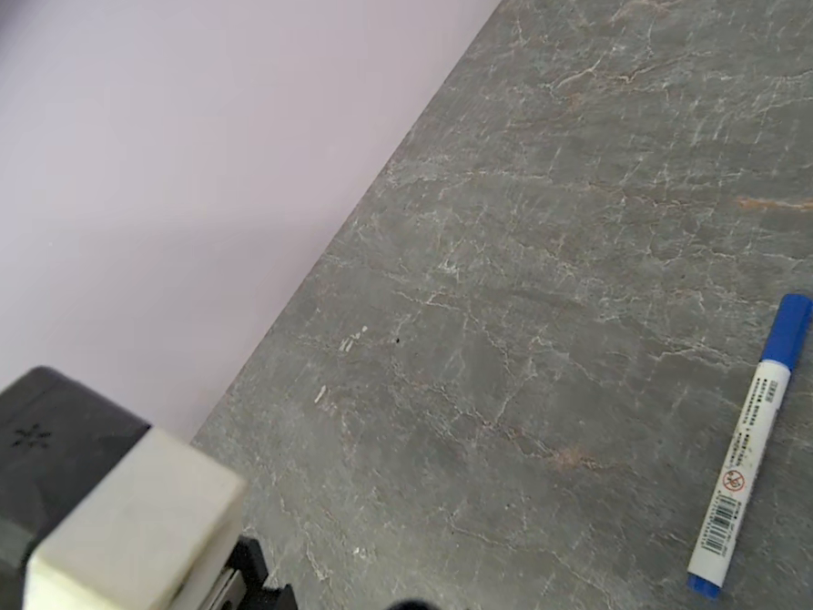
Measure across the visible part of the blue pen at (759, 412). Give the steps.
Real size ≈ 13.7 cm
Endpoints: (699, 592), (799, 294)
Size in pixels = √((799 − 699)² + (592 − 294)²) = 314 px
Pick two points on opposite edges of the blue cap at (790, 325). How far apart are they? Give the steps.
Real size ≈ 3.3 cm
Endpoints: (778, 362), (801, 294)
Size in pixels = √((801 − 778)² + (362 − 294)²) = 72 px
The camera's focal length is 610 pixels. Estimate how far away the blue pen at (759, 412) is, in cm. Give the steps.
Distance from the camera = focal length × real size ÷ size in pixels = 610 × 13.7 ÷ 314 = 26.6 cm
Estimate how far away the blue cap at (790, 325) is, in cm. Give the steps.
Distance from the camera = focal length × real size ÷ size in pixels = 610 × 3.3 ÷ 72 = 28.0 cm
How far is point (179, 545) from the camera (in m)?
0.099
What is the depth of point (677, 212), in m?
0.376
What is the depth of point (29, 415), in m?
0.106
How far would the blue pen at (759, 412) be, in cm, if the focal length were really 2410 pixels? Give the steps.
Distance from the camera = focal length × real size ÷ size in pixels = 2410 × 13.7 ÷ 314 = 105.1 cm
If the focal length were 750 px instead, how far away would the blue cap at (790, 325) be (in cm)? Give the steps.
Distance from the camera = focal length × real size ÷ size in pixels = 750 × 3.3 ÷ 72 = 34.4 cm
